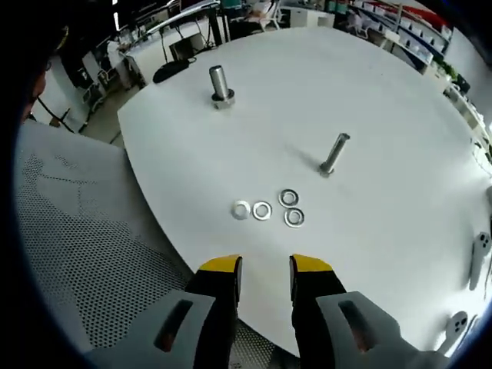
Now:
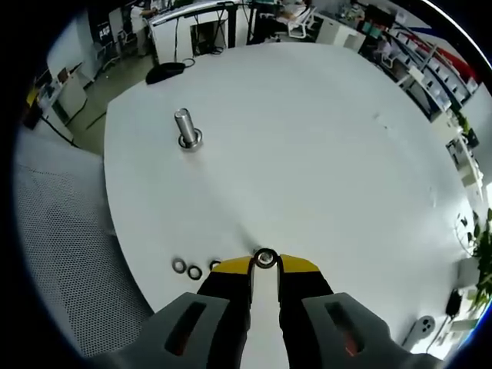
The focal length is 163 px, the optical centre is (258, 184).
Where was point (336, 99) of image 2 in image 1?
[332, 59]
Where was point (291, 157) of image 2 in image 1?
[318, 97]
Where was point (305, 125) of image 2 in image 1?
[317, 77]
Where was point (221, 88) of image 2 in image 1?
[232, 66]
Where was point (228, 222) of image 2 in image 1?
[285, 150]
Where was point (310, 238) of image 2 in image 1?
[364, 151]
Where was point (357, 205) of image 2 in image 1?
[386, 125]
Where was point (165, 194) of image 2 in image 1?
[208, 146]
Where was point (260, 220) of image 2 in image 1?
[315, 142]
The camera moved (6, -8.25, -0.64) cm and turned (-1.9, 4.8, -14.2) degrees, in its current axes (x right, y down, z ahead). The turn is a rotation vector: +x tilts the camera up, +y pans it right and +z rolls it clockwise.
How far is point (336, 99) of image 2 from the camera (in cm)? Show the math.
Same point in image 1: (332, 59)
Lens distortion: too large to triangulate
Depth by eye ≈ 30.8 cm
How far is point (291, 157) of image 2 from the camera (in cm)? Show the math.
Same point in image 1: (318, 97)
Lens distortion: too large to triangulate
Depth by eye ≈ 23.0 cm
